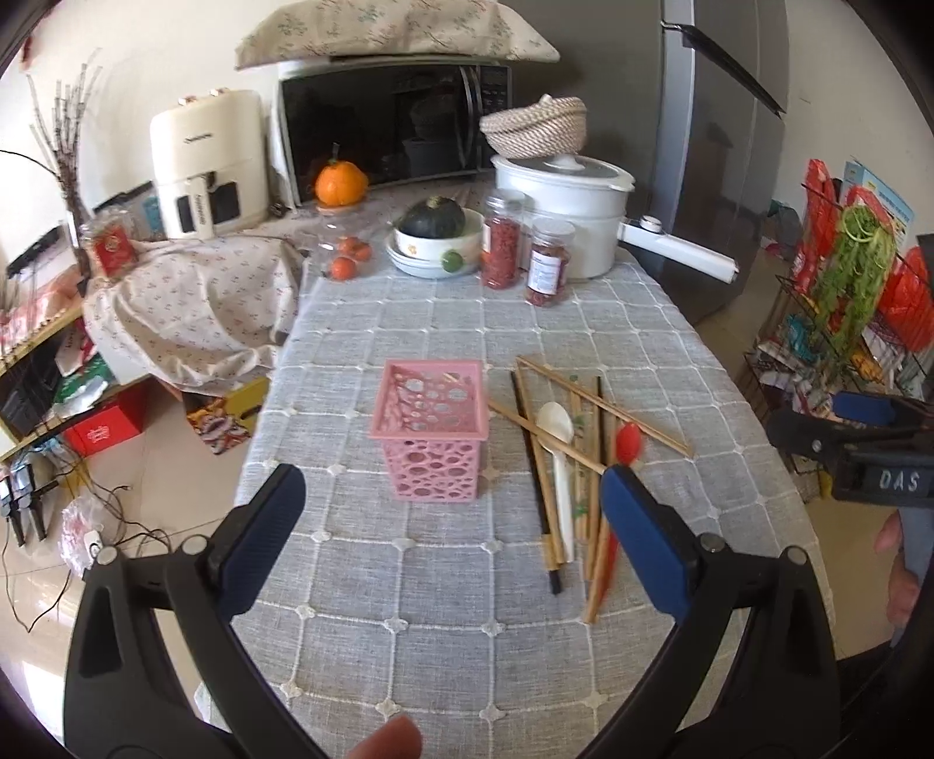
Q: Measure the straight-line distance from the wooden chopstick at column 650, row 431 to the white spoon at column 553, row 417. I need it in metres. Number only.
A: 0.108
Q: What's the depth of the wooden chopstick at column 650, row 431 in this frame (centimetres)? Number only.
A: 32.7
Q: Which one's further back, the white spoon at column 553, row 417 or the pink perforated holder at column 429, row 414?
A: white spoon
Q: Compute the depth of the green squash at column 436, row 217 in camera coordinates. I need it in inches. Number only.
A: 20.6
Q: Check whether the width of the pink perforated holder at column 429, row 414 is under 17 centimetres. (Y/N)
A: Y
